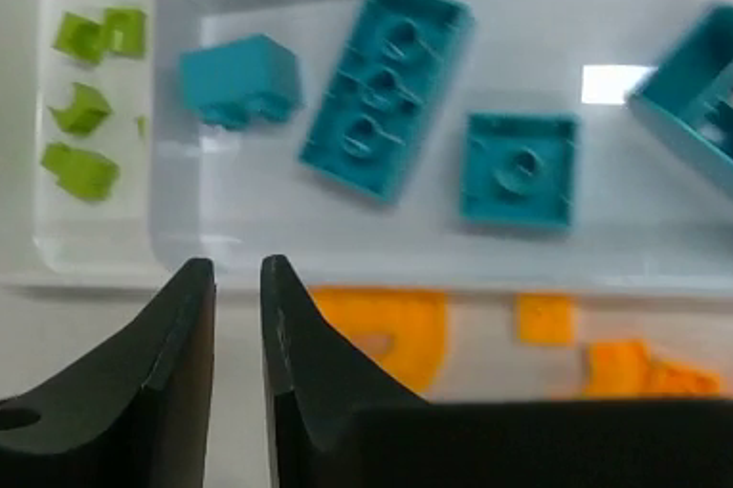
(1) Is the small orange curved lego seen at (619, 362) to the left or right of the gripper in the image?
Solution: right
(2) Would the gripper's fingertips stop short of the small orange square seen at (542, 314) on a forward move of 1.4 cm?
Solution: yes
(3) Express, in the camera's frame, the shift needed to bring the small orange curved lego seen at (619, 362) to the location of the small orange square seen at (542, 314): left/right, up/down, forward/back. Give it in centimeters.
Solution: left: 1.9 cm, then up: 1.2 cm, then forward: 0.8 cm
